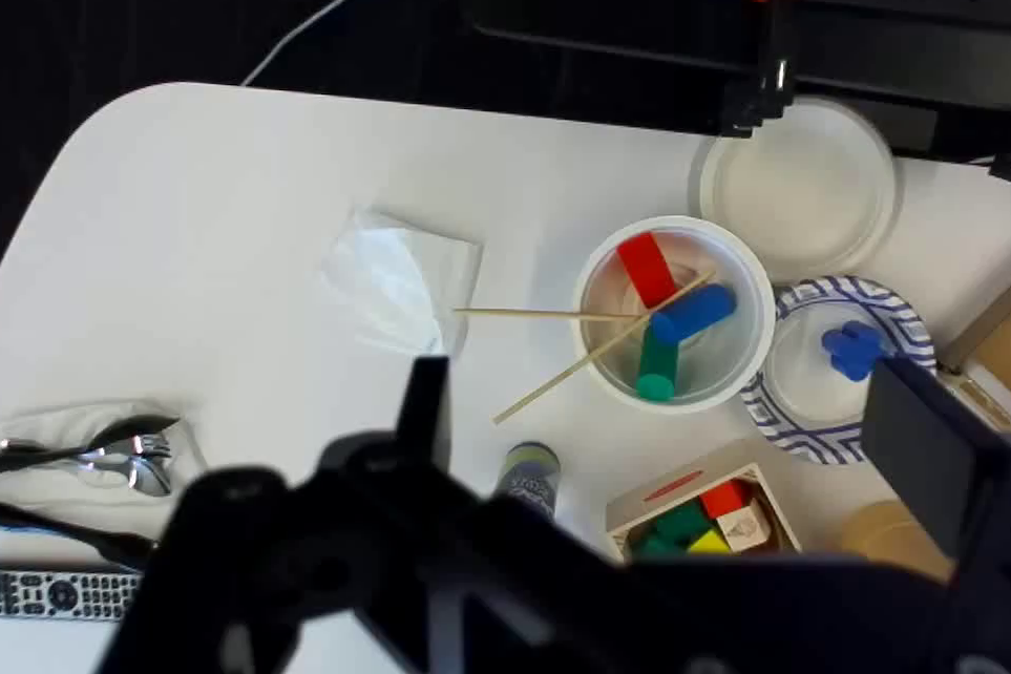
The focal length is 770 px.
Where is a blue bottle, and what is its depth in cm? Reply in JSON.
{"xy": [530, 479], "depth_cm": 61.5}
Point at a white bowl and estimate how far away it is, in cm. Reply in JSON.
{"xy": [721, 359], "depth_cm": 60.7}
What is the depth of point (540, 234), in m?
0.65
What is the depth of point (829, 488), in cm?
64.9
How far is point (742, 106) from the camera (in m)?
0.52
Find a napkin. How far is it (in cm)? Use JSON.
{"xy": [405, 280], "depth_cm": 64.7}
